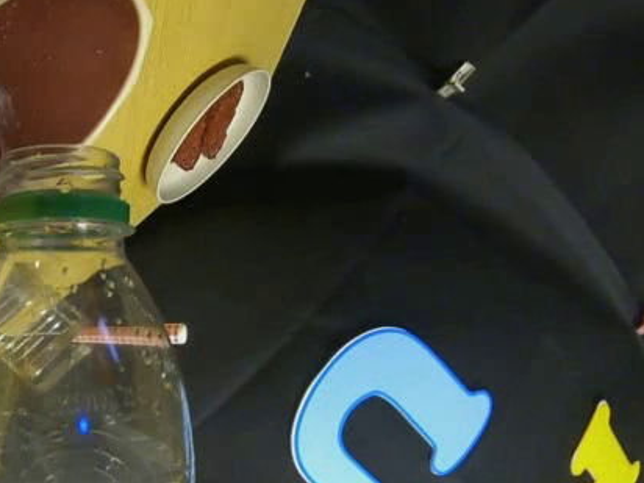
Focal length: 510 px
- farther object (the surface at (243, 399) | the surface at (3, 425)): surface at (243, 399)
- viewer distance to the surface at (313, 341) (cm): 70
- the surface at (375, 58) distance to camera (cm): 97
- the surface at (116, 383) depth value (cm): 9
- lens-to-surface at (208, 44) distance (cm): 47
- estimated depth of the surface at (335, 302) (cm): 75
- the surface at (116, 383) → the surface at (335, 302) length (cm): 66
